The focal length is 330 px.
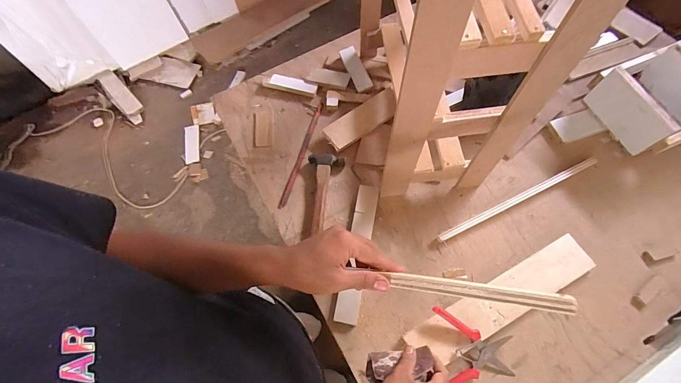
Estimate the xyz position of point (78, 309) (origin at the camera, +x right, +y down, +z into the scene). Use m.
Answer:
(-0.179, 0.081, 0.225)

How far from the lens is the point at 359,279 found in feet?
1.26

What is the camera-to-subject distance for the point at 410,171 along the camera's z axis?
0.66 meters

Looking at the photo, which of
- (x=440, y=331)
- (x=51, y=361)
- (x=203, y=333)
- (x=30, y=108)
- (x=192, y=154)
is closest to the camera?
(x=51, y=361)

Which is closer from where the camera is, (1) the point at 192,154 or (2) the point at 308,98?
(2) the point at 308,98

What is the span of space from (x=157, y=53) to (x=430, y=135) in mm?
1993

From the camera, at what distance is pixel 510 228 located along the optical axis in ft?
2.37

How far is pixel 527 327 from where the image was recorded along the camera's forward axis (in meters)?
0.63

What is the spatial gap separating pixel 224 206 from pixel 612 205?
145.9 cm

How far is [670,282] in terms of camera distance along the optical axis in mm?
661

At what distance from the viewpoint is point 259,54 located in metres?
1.99

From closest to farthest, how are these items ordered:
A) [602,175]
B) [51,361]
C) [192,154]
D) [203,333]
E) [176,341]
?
[51,361] < [176,341] < [203,333] < [602,175] < [192,154]

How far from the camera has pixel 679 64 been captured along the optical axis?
2.472 ft

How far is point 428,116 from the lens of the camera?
509 millimetres

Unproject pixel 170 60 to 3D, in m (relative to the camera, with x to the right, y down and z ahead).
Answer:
(-1.005, -0.775, 1.939)

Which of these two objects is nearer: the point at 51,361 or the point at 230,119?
the point at 51,361

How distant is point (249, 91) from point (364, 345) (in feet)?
2.33

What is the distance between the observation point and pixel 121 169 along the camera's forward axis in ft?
5.71

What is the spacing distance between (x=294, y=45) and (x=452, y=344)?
1.92 m

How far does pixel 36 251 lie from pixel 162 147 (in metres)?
1.74

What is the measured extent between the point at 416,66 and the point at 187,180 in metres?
1.51

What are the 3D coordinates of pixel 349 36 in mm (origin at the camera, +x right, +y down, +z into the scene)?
(27, -475, 1005)

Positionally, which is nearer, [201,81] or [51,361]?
[51,361]
